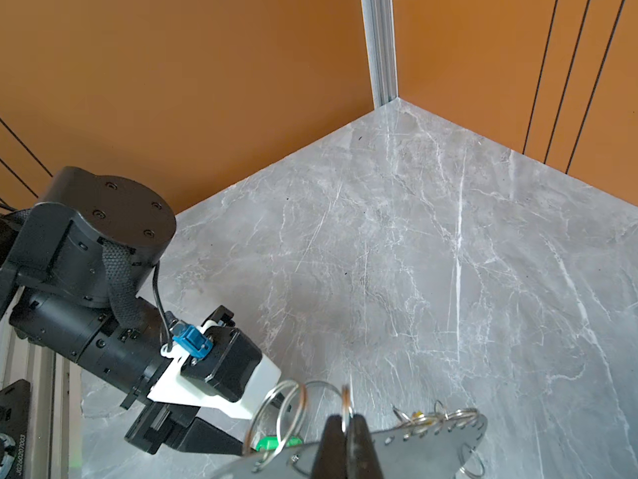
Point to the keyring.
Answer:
(280,427)

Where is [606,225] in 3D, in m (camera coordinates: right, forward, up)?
(0.370, 0.401, 0.017)

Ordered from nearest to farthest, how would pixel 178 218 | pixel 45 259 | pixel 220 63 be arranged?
1. pixel 45 259
2. pixel 220 63
3. pixel 178 218

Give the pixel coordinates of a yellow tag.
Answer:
[417,418]

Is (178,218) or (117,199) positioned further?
(178,218)

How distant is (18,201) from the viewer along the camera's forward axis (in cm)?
55.5

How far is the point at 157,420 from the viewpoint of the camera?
241 mm

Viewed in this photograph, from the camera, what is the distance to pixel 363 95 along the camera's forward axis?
2.449 feet

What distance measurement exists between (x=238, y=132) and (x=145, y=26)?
20.2cm

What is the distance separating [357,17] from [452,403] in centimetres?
65.3

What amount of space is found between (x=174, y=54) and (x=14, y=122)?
23.6cm

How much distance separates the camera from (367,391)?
1.132 ft

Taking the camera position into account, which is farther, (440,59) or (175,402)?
(440,59)

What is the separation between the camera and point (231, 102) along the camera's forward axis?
624 millimetres

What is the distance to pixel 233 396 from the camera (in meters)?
0.205

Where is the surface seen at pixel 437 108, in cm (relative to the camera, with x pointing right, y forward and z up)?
(24.0, 65.7, 24.5)

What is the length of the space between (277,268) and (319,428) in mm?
219

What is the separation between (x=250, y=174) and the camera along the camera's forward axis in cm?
71.5

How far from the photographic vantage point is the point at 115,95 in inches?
21.29
